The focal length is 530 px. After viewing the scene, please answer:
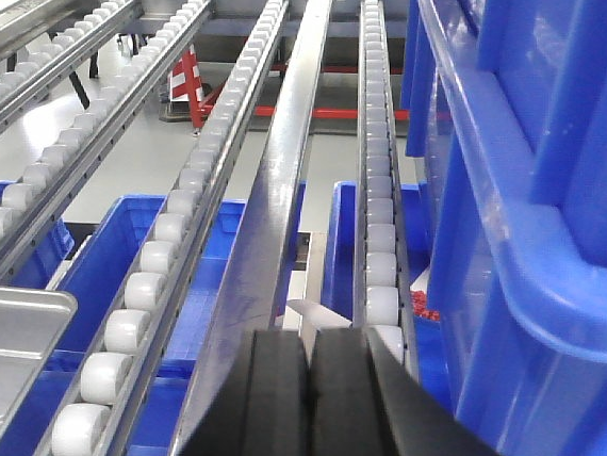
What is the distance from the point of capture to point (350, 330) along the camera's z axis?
0.112m

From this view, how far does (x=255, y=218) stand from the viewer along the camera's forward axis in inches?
15.65

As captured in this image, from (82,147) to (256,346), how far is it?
49.5 centimetres

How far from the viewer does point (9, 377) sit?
306 millimetres

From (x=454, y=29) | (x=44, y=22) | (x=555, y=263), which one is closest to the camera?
(x=555, y=263)

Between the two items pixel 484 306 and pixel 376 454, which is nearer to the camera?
pixel 376 454

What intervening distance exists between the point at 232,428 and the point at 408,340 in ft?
0.931

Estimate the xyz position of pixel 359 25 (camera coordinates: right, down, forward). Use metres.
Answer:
(0.100, -0.364, 0.939)

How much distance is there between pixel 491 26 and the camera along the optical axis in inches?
9.07

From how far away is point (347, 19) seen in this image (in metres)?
1.022

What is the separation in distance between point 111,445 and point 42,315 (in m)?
0.093

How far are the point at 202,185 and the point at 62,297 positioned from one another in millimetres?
179

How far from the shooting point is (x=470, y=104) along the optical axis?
0.742 ft

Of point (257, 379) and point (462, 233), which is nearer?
point (257, 379)

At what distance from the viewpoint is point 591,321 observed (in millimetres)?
137

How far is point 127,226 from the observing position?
107.9 cm

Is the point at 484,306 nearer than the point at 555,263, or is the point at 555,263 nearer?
the point at 555,263

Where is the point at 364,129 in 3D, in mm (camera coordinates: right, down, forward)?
(67, -109, 577)

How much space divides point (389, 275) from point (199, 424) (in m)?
0.317

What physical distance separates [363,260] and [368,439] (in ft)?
1.092

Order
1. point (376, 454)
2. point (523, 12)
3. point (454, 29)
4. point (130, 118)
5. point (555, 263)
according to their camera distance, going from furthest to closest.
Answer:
1. point (130, 118)
2. point (454, 29)
3. point (523, 12)
4. point (555, 263)
5. point (376, 454)

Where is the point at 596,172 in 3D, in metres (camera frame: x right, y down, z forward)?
(0.084, -0.016, 0.152)

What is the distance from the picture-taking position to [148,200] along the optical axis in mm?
1100
